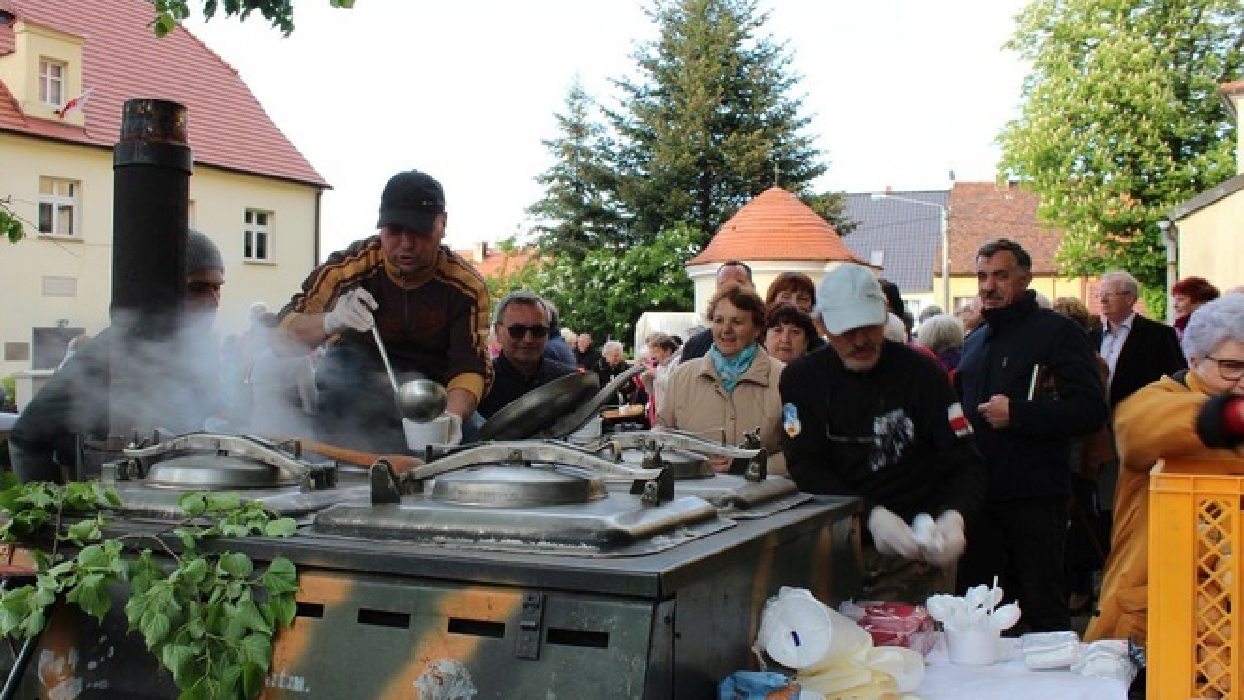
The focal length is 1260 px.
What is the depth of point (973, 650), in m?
3.307
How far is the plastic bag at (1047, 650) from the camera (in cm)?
325.3
